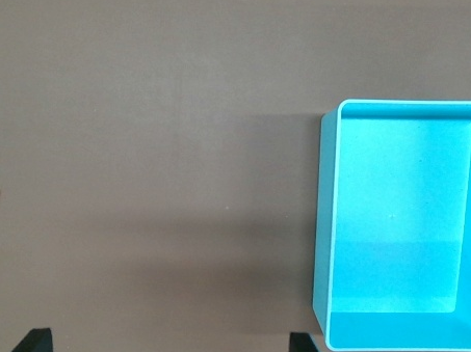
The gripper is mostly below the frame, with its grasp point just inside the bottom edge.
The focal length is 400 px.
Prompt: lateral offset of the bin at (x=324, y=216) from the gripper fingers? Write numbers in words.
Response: Eighteen centimetres to the right.

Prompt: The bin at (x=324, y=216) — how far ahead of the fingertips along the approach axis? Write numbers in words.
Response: Thirty-eight centimetres.

